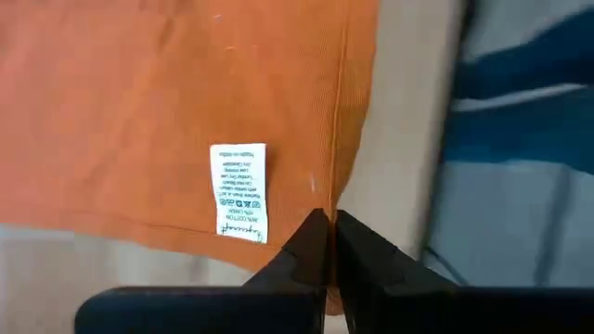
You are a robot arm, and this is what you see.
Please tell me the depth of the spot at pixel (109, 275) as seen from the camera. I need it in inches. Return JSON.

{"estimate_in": 8.6}

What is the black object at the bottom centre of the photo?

The gripper's jaws

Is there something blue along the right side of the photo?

Yes, there is.

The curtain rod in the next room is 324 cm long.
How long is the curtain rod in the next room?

The curtain rod in the next room is 324 cm long.

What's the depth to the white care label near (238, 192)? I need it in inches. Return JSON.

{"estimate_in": 8.7}

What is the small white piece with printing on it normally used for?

It tells people what the fabric is made of and how to wash it.

